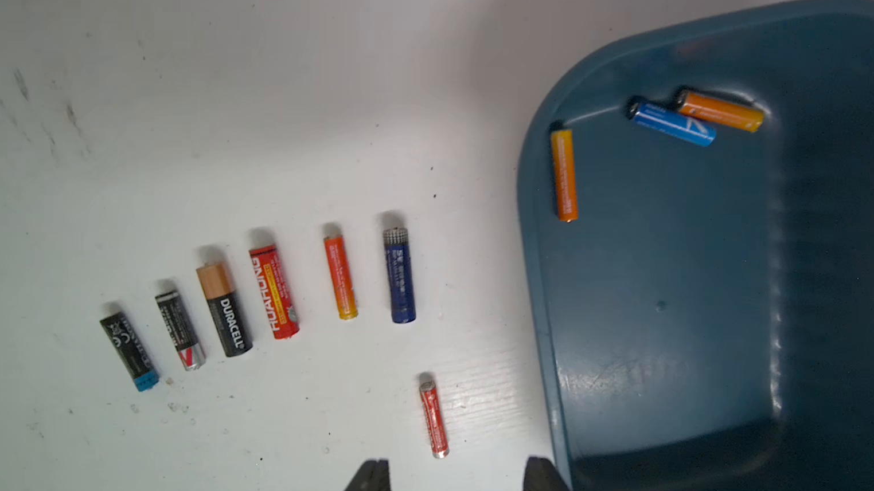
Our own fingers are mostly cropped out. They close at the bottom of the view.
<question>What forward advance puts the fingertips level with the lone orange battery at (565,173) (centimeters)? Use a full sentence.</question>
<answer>In the gripper's forward direction, the gap from the tips to the lone orange battery at (565,173) measures 12.8 cm.</answer>
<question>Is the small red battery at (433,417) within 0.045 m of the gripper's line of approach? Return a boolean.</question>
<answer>False</answer>
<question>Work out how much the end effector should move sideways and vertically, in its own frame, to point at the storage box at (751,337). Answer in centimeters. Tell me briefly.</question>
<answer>You'd move 16.8 cm right and 5.0 cm down.</answer>
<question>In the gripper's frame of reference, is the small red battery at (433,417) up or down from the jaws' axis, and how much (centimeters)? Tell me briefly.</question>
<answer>Move 8.8 cm down.</answer>
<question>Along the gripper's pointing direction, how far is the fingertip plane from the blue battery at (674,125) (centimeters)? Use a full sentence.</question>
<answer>The forward offset of the blue battery at (674,125) from the gripper's fingertips along the tool axis is 13.6 cm.</answer>
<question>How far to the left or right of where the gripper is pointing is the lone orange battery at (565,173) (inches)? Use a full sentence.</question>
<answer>To line the gripper up with the lone orange battery at (565,173), it needs to move 2.0 in right.</answer>
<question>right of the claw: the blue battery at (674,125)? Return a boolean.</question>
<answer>True</answer>
